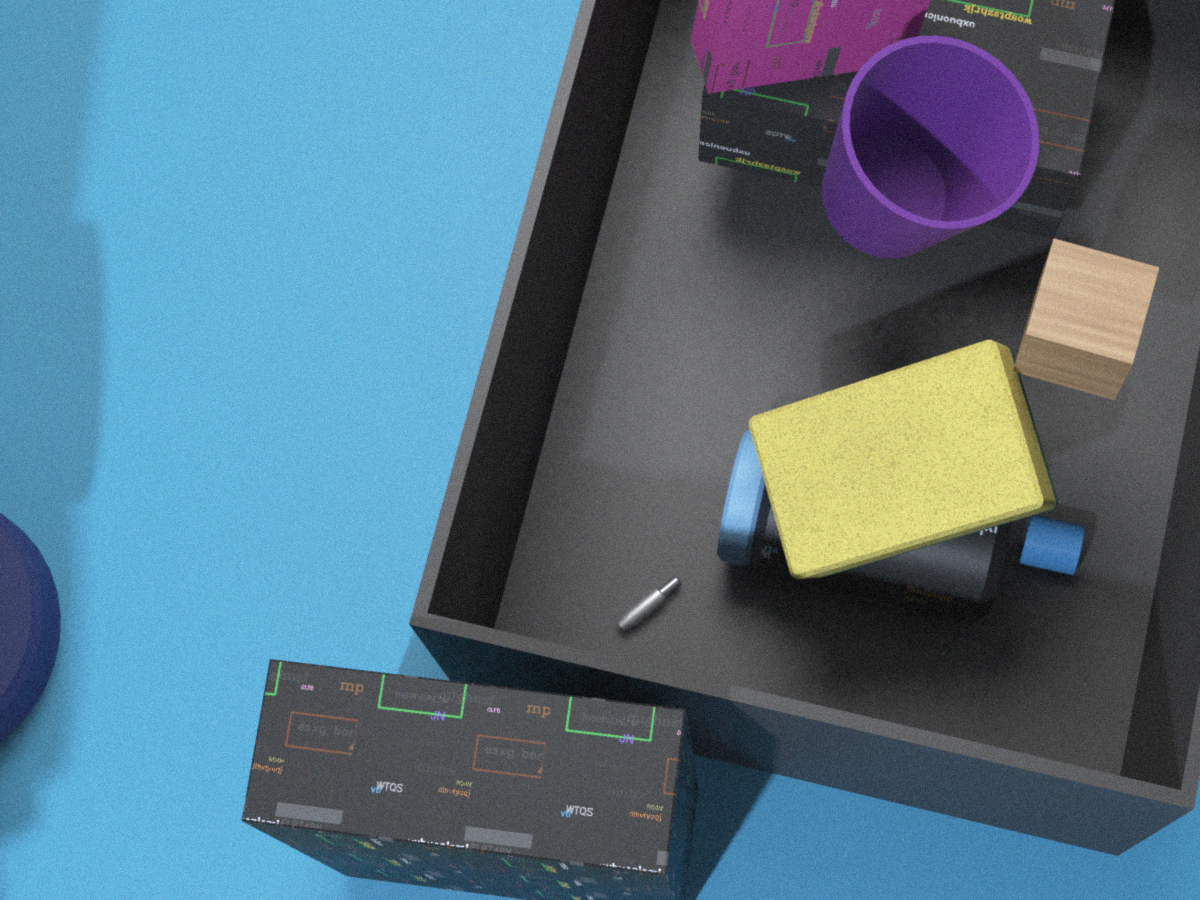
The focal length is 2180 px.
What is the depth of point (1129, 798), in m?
0.808
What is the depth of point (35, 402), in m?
1.050
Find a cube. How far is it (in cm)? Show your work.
Pixel: (1086, 319)
Edge pixels: (1067, 386), (1105, 253)
Size in the image = √((1105 − 1067)² + (386 − 253)²) = 138 px
Physical size ≈ 5.8 cm
Depth = focal length × physical size / size in the image = 2180 × 5.8 / 138 = 91.6 cm
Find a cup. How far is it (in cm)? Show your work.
Pixel: (927, 146)
Edge pixels: (822, 185), (1025, 93)
Size in the image = √((1025 − 822)² + (185 − 93)²) = 223 px
Physical size ≈ 9.1 cm
Depth = focal length × physical size / size in the image = 2180 × 9.1 / 223 = 89.0 cm
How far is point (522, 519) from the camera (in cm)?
101.3
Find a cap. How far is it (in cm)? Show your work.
Pixel: (1051, 544)
Edge pixels: (1022, 537), (1080, 550)
Size in the image = √((1080 − 1022)² + (550 − 537)²) = 59 px
Physical size ≈ 2.6 cm
Depth = focal length × physical size / size in the image = 2180 × 2.6 / 59 = 96.1 cm
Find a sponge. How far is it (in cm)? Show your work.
Pixel: (903, 461)
Edge pixels: (770, 499), (1033, 421)
Size in the image = √((1033 − 770)² + (499 − 421)²) = 274 px
Physical size ≈ 11.3 cm
Depth = focal length × physical size / size in the image = 2180 × 11.3 / 274 = 89.9 cm
